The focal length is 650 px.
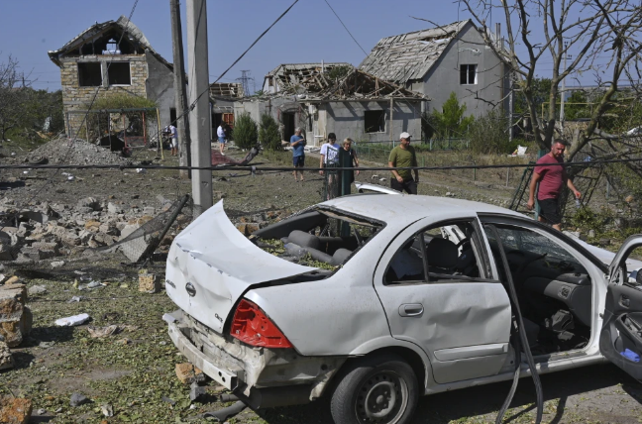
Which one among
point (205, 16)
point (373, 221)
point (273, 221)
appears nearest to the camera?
point (373, 221)

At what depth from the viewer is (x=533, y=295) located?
5.32 meters

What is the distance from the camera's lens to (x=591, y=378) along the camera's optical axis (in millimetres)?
5258

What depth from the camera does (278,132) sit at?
33625 millimetres

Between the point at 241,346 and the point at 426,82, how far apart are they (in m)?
34.7

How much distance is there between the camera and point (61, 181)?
19.2 meters

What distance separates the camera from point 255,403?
12.6ft

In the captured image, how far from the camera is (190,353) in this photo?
13.9 ft

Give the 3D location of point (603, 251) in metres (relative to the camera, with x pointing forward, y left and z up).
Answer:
(5.81, -2.52, -0.35)

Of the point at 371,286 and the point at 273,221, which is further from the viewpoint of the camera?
the point at 273,221

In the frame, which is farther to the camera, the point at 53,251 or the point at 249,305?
the point at 53,251

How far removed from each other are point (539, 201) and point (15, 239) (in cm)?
743

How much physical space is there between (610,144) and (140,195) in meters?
10.8

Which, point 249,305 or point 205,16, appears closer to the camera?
point 249,305

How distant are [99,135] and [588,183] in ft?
77.2

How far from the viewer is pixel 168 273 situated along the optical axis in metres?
4.75

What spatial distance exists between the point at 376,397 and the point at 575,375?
2.12 metres

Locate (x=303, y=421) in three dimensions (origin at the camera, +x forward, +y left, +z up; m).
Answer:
(4.38, 0.12, -1.41)

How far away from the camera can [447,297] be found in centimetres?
422

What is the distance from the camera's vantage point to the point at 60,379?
4.80m

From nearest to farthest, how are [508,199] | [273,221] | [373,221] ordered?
[373,221]
[273,221]
[508,199]

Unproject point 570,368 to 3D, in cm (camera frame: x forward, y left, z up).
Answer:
(476, -182, -114)

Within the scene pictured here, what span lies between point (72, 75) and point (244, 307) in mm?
38412
